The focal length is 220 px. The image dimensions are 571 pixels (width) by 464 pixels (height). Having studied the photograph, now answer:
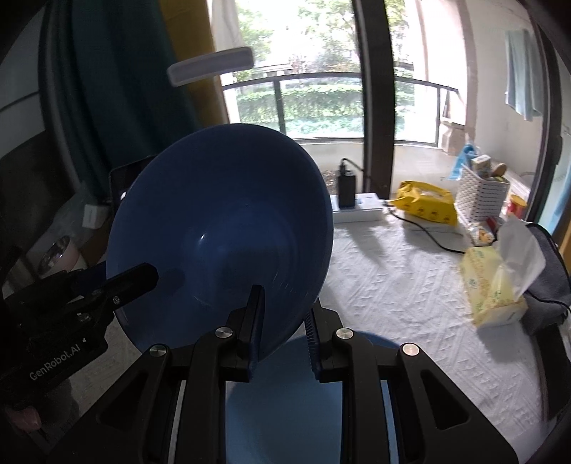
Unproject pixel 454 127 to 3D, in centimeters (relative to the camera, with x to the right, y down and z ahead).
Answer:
(154.8, -95.9, 134.7)

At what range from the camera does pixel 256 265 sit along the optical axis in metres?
0.17

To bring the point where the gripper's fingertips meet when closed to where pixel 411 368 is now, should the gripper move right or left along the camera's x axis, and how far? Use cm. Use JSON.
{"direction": "right", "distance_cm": 4.2}

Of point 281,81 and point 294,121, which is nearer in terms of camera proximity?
point 281,81

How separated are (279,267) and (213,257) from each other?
60mm

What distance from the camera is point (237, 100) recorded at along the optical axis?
171.2 cm

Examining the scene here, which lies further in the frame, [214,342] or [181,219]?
[181,219]

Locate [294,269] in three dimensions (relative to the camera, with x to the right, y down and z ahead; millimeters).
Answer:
(9, 25, 152)

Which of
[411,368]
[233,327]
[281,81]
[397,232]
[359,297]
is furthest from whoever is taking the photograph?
[281,81]

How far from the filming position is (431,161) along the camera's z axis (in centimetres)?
160.9

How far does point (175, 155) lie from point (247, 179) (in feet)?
0.21

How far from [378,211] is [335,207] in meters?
0.09

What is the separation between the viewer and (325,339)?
0.08 meters

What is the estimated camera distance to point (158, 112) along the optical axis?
38.4cm

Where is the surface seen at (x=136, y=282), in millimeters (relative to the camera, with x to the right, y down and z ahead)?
(-95, 32, 119)

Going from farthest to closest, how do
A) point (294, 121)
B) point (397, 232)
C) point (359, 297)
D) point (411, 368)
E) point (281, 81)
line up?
point (294, 121) > point (281, 81) > point (397, 232) > point (359, 297) > point (411, 368)

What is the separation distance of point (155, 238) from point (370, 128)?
0.51m

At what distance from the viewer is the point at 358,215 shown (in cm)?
41.4

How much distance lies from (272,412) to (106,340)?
28.3 cm

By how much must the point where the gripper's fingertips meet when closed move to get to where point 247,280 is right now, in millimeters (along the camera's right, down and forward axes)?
(-29, 1, 43)

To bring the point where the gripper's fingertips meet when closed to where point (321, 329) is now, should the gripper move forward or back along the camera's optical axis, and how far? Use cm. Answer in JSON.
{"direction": "back", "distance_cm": 4.7}

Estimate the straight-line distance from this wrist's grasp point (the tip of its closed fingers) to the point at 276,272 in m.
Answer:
0.04

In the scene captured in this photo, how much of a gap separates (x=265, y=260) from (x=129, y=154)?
52.8 centimetres

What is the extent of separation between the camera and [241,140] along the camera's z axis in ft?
0.49

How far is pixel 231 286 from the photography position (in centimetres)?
17.5

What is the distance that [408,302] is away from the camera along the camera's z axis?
0.844 ft
